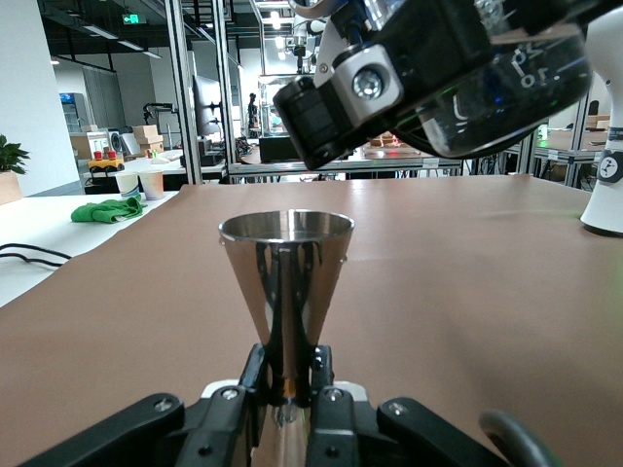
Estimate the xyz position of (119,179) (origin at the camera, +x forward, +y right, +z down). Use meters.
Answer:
(1.182, -0.615, -0.184)

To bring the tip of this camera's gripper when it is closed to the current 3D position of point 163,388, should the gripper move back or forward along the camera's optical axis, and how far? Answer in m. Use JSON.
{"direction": "forward", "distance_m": 0.171}

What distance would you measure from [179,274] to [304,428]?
483mm

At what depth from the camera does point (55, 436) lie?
0.945 ft

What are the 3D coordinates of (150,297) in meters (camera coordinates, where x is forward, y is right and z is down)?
(0.511, -0.223, 0.081)

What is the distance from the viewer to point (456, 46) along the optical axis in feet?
0.481

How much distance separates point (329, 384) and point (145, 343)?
13.16 inches

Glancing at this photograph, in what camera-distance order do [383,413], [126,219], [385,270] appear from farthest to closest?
[126,219] > [385,270] > [383,413]

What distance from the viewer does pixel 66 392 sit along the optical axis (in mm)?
333

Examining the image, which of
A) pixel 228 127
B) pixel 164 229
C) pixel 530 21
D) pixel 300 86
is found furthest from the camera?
pixel 228 127

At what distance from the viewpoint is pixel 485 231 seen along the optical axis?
740mm

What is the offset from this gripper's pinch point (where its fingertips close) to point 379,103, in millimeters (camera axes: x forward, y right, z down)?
(1, 39, -121)

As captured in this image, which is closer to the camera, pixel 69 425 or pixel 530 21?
pixel 530 21

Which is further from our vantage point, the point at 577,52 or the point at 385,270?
the point at 385,270

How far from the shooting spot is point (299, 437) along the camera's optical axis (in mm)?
144

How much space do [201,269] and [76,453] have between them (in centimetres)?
52.4

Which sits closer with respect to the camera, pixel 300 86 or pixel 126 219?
pixel 300 86

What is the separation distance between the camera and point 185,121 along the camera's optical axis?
1232 mm

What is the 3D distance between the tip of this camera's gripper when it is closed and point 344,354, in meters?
0.221

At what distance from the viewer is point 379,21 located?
187 mm

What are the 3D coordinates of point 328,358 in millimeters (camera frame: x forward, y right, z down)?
(154, 6, 49)

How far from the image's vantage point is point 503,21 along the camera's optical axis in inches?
5.90

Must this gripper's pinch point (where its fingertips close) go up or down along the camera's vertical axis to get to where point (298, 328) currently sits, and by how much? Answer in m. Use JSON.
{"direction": "up", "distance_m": 0.032}

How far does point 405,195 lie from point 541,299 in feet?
2.073

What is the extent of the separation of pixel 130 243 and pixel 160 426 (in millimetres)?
705

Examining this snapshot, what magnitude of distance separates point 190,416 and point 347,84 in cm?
14.5

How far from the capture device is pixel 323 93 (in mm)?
176
